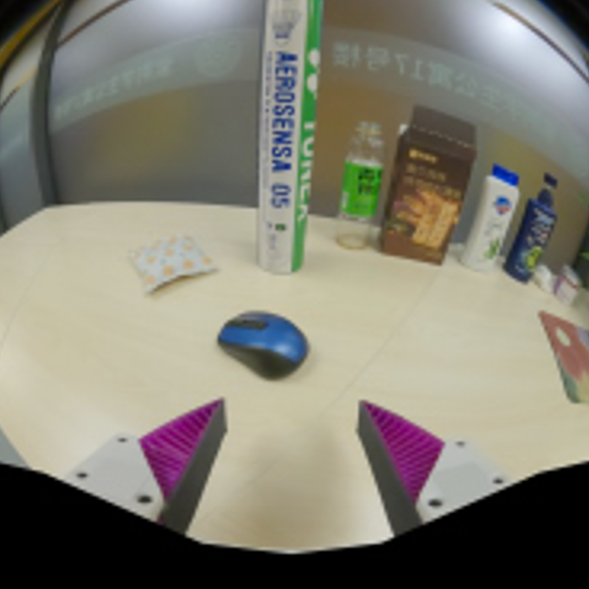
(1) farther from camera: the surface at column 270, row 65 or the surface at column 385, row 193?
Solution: the surface at column 385, row 193
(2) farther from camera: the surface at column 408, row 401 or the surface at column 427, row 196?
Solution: the surface at column 427, row 196
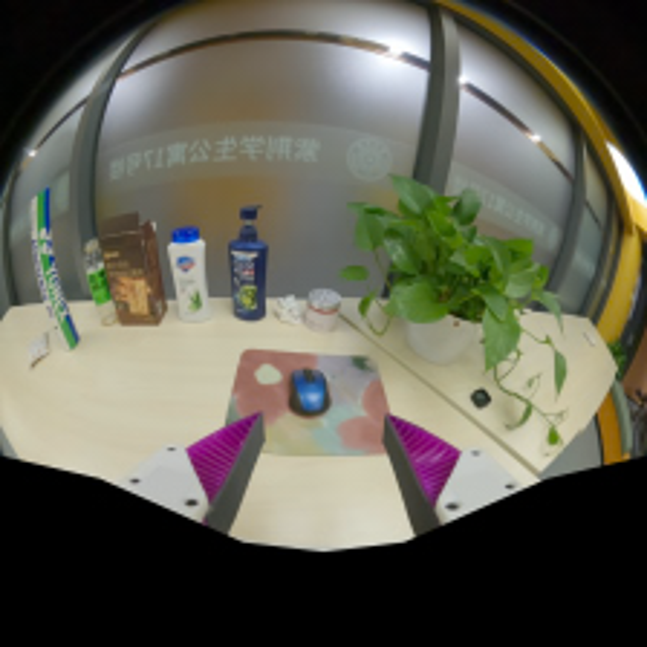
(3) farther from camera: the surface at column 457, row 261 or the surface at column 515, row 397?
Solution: the surface at column 515, row 397
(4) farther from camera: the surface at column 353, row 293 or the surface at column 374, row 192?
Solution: the surface at column 353, row 293
